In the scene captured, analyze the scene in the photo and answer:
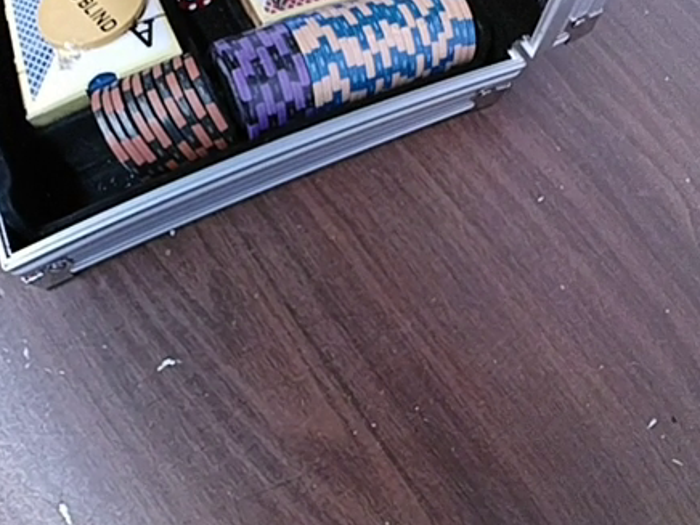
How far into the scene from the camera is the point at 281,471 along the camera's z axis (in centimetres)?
17.8

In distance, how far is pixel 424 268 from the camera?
20.4cm

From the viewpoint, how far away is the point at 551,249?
0.699ft

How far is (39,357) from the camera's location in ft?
0.576

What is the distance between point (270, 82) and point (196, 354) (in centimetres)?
9.6

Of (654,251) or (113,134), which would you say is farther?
(654,251)

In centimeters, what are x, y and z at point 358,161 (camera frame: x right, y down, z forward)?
(0.4, -4.0, 21.2)

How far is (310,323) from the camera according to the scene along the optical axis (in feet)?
0.633

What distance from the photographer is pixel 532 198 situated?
0.218 meters

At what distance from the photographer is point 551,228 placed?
21.6 centimetres

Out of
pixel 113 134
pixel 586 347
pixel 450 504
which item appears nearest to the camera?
pixel 113 134

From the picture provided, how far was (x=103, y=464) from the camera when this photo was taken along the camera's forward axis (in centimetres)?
16.9

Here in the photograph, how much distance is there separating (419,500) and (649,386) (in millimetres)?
109

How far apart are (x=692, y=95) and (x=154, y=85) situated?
269mm

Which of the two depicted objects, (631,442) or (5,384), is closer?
(5,384)

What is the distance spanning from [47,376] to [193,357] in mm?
56

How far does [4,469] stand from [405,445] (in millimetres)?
149

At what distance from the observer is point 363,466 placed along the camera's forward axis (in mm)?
182

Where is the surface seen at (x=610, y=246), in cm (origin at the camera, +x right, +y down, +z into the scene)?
(11.3, -0.7, 21.8)

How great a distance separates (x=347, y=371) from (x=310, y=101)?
9.4 cm

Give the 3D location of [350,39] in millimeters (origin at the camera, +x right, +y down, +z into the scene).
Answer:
(1, -76, 176)

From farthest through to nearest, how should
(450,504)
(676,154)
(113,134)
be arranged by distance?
(676,154)
(450,504)
(113,134)
